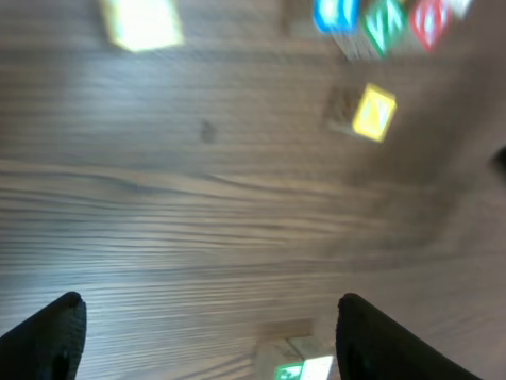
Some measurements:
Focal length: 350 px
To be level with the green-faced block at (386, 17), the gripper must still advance 17.1 centimetres.
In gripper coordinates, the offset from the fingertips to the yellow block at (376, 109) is 11.7 centimetres to the right, 1.8 centimetres up and 16.5 centimetres forward.
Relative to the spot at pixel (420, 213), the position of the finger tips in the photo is lower.
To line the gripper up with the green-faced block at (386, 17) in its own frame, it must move 7.5 centimetres up.
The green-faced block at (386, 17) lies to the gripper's right.
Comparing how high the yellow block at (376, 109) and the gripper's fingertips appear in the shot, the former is higher.
